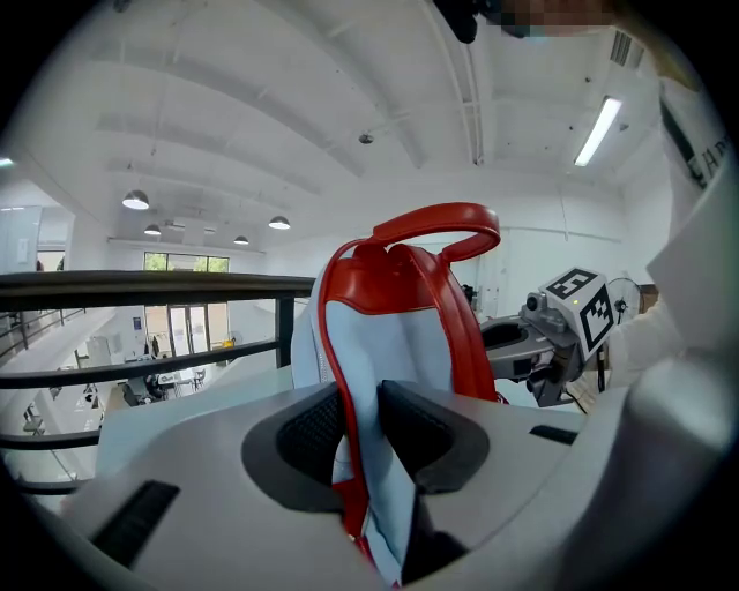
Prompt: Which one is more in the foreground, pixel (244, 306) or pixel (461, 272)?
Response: pixel (461, 272)

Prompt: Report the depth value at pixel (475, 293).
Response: 14.1 feet

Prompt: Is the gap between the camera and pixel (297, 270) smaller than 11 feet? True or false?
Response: false

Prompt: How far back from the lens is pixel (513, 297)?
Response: 9.7 feet

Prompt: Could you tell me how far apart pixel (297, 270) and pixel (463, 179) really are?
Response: 18.7 feet

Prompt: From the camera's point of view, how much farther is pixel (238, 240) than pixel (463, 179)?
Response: 8.0 feet

